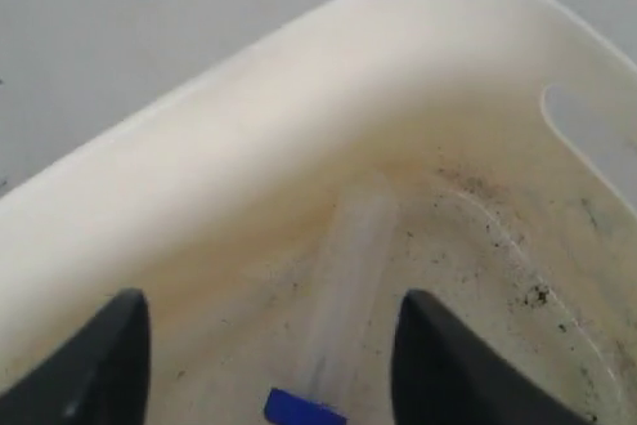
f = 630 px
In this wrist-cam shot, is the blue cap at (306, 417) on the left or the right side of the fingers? Right
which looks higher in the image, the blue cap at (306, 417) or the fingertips The fingertips
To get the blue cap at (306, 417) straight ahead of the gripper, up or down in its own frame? Down
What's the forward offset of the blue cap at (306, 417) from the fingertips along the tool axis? About 12.1 cm
